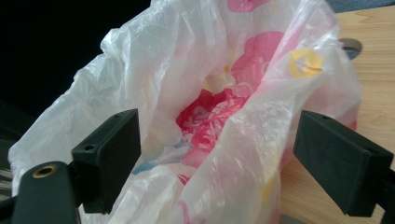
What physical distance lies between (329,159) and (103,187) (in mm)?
84

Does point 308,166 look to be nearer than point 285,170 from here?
Yes

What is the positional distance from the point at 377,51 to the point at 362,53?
1.5 cm

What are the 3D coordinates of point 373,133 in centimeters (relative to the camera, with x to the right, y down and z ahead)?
(19.2, 2.3, 21.9)

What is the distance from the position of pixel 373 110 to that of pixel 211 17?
0.692 feet

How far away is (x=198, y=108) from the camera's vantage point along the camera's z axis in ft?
0.908

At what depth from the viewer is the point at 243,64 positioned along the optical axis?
0.797ft

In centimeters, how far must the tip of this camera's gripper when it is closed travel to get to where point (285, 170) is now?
18.0

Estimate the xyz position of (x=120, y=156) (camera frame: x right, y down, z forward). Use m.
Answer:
(-0.030, 0.018, 0.080)

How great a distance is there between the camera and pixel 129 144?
9.0 cm

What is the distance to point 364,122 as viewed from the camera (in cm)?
22.9

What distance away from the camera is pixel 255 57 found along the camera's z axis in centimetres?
23.4

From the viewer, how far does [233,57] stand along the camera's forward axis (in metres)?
0.239

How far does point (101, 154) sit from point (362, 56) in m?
0.341

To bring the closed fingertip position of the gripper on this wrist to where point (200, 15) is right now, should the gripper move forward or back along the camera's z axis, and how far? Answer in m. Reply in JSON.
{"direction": "forward", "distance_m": 0.094}

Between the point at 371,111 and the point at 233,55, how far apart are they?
0.172 metres

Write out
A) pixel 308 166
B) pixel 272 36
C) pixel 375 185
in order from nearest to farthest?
pixel 375 185 → pixel 308 166 → pixel 272 36

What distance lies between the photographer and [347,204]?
6.9cm

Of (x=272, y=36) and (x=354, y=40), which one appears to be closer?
(x=272, y=36)

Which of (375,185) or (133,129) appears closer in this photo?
(375,185)

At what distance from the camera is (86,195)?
0.227 ft

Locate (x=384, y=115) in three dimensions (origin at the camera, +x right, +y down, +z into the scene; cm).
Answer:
(20.8, 0.4, 22.2)

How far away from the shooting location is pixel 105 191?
7.0 centimetres

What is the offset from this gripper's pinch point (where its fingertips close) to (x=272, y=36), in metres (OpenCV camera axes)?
(0.070, -0.086, 0.100)

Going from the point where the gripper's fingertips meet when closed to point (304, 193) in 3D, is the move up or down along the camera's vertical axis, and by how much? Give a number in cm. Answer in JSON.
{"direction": "down", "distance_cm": 8.4}

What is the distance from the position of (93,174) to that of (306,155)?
88 millimetres

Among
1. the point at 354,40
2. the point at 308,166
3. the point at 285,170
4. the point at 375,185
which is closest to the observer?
the point at 375,185
